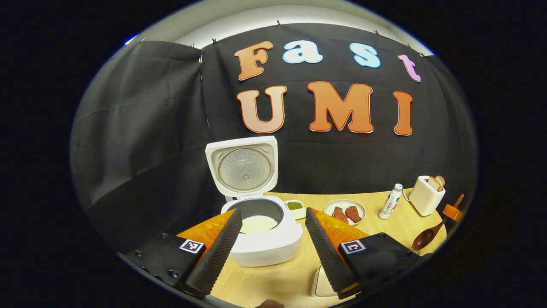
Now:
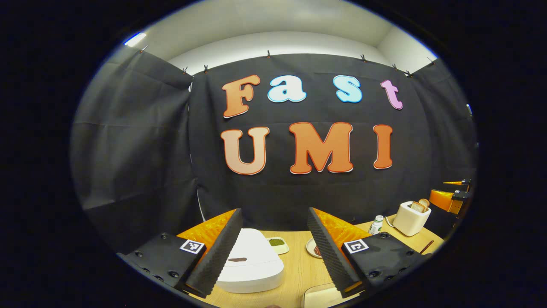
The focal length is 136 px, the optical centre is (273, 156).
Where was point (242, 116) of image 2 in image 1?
[257, 77]
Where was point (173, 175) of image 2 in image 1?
[191, 141]
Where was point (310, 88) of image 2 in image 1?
[326, 51]
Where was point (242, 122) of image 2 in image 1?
[258, 83]
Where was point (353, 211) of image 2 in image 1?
[372, 176]
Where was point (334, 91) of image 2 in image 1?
[352, 56]
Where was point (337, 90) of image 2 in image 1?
[355, 55]
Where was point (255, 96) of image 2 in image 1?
[269, 59]
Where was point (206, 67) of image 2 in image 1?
[214, 40]
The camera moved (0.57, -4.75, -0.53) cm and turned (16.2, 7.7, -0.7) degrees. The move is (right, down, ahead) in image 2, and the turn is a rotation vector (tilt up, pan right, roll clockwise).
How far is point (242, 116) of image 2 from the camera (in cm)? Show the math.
In image 1: (257, 77)
Lens distortion: too large to triangulate
Depth ~ 81.1 cm
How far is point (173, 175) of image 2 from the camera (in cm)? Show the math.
In image 1: (191, 141)
Lens distortion: too large to triangulate
Depth ~ 70.2 cm
